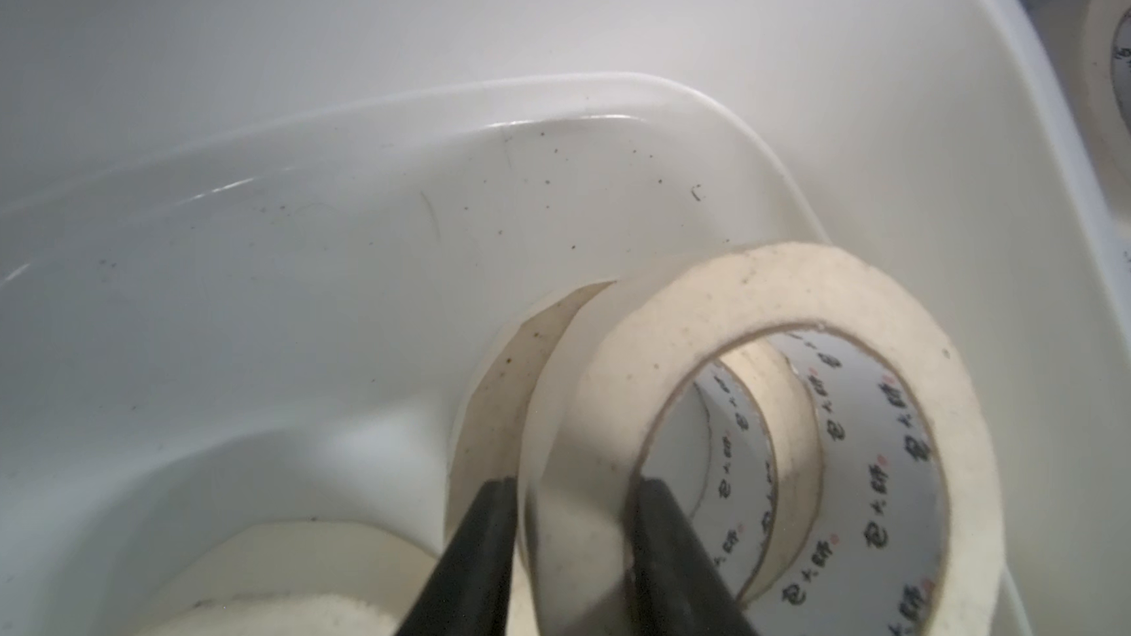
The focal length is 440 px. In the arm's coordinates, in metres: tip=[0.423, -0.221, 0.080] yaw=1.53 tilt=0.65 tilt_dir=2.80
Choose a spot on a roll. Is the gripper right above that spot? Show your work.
Roll: at (897, 549)
Where the gripper would land: (567, 501)
Error right in the image ≈ 0.074 m
Error up in the image ≈ -0.011 m
Image right, in the arm's axes = (cos(yaw), sin(yaw)) = (cos(1.53), sin(1.53)) = (0.041, 0.999)
Image up, in the arm's axes = (-sin(yaw), cos(yaw)) = (-0.999, 0.041)
Move = error right × image right + error up × image up = 0.074 × (0.041, 0.999) + (-0.011) × (-0.999, 0.041) = (0.014, 0.073) m
New position = tip + move = (0.423, -0.221) + (0.014, 0.073) = (0.437, -0.148) m
Distance to move = √(0.014² + 0.073²) = 0.074 m
Lined up (within 0.02 m)? 0.074 ≥ 0.02, so no
